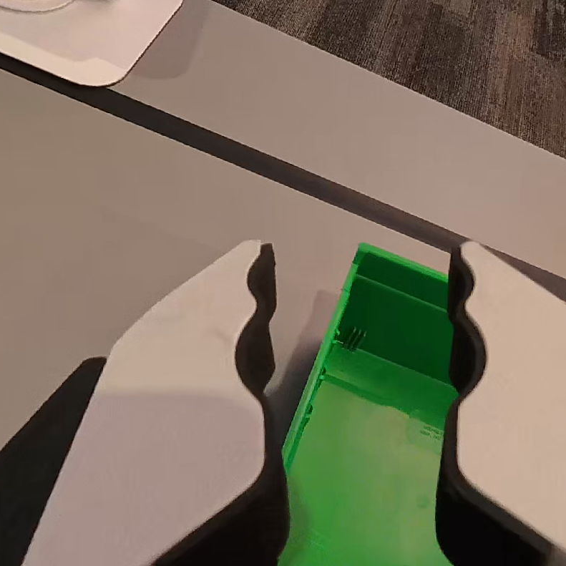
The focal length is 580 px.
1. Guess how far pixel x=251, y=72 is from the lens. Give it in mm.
Roughly 531 mm.
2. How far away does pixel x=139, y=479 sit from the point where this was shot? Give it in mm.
The camera is 77 mm from pixel x=139, y=479.
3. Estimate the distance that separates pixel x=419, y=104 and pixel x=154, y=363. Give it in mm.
Estimated: 524 mm.
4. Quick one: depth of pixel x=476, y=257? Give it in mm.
Roughly 115 mm.
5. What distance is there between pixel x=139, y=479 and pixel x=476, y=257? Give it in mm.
It's about 76 mm.
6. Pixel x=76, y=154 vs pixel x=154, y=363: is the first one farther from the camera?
yes
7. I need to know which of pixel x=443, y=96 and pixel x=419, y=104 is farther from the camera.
Pixel x=443, y=96, I'd say.
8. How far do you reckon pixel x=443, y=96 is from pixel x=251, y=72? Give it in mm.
I'd say 1314 mm.
